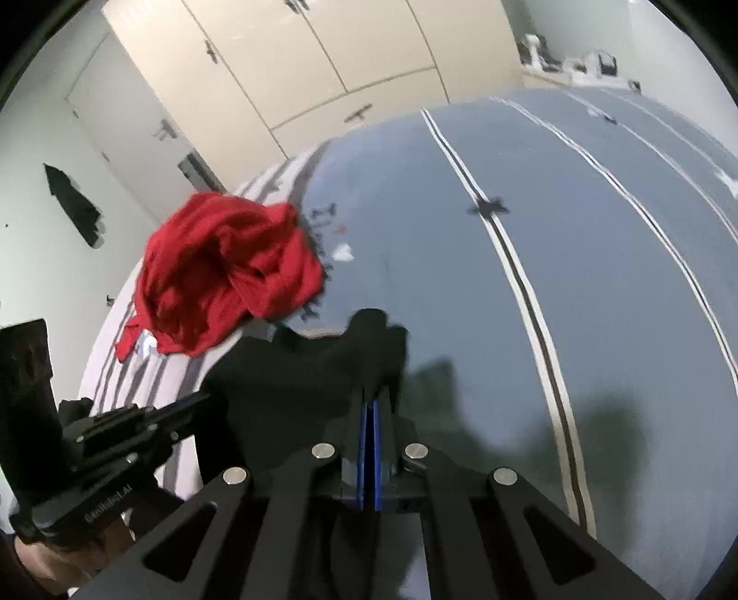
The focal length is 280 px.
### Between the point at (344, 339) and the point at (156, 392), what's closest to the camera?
point at (344, 339)

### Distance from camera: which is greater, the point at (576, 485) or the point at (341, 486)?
point at (576, 485)

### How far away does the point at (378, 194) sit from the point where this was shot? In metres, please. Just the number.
0.343

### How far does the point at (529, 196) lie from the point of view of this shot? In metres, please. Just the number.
0.240

